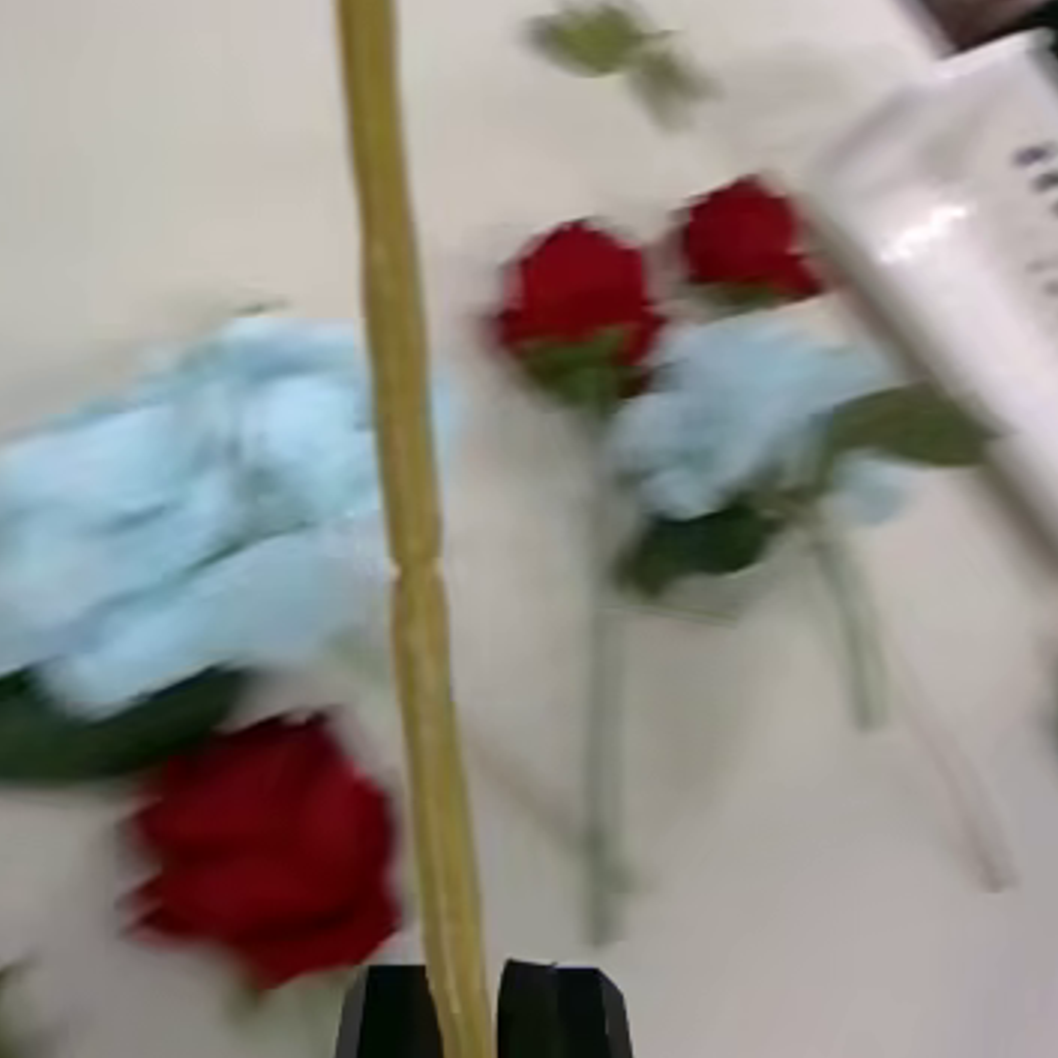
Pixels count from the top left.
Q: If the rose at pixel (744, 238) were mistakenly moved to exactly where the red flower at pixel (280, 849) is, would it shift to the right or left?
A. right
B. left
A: B
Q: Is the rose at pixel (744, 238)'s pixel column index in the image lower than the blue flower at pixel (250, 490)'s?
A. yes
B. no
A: B
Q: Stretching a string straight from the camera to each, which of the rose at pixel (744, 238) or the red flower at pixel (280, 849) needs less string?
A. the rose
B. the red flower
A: B
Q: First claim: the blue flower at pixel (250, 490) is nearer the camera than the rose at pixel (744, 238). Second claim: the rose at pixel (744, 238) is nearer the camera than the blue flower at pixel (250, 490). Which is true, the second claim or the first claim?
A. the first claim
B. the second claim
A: A
